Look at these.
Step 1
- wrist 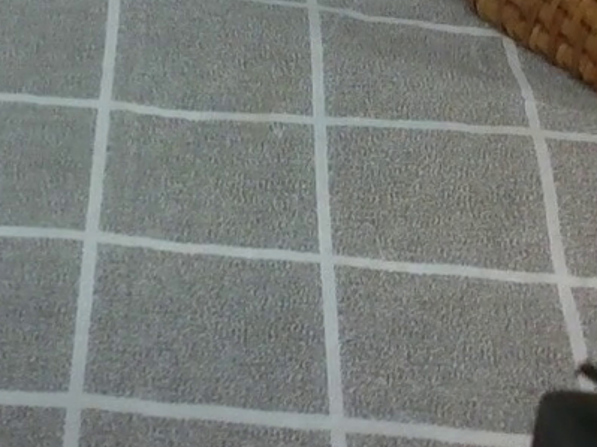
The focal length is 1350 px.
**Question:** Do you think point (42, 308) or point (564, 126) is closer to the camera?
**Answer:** The nearer one is point (42, 308).

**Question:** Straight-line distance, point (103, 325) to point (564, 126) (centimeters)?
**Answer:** Just about 12.3 centimeters.

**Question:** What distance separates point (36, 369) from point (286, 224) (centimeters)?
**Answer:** Roughly 6.4 centimeters.

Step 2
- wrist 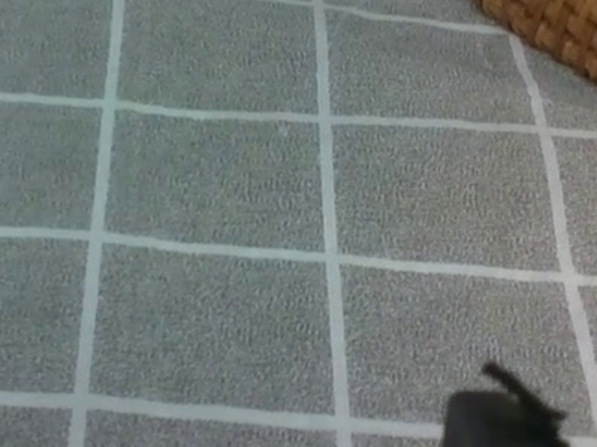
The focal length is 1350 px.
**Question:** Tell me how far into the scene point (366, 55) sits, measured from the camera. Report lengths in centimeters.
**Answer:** The camera is 32.6 centimeters from point (366, 55).

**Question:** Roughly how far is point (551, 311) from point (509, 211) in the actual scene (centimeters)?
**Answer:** Roughly 2.8 centimeters in a straight line.

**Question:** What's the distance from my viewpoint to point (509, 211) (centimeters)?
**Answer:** Point (509, 211) sits about 29.7 centimeters away.

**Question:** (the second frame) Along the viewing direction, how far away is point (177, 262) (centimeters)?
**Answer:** 27.2 centimeters from the camera.

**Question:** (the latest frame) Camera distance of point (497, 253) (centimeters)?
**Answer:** It's 28.7 centimeters away.

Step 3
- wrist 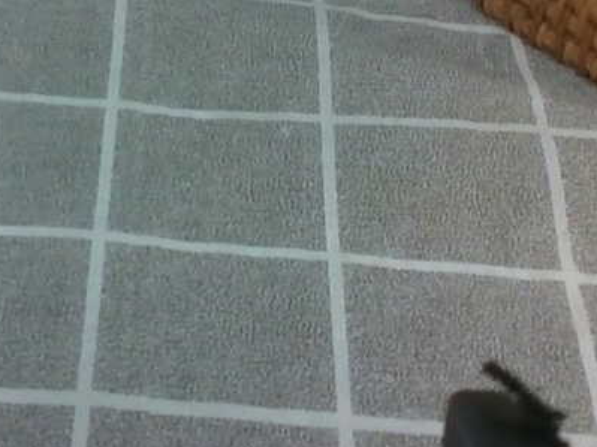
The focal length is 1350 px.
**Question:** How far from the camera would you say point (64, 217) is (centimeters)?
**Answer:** About 27.6 centimeters.

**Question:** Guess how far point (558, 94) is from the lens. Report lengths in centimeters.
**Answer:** The camera is 32.6 centimeters from point (558, 94).

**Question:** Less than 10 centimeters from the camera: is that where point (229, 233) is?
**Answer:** No.

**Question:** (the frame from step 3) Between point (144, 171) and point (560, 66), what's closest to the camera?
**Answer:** Point (144, 171), by the look of it.

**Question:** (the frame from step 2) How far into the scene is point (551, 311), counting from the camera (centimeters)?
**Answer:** Roughly 27.9 centimeters.

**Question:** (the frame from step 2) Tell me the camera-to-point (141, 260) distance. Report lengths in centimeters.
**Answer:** The depth is 27.1 centimeters.

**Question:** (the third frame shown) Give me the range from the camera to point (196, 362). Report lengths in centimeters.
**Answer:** It's 25.6 centimeters away.

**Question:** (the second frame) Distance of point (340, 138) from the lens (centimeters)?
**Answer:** Looks like 30.4 centimeters.

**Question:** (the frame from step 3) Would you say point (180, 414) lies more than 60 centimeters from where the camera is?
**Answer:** No.

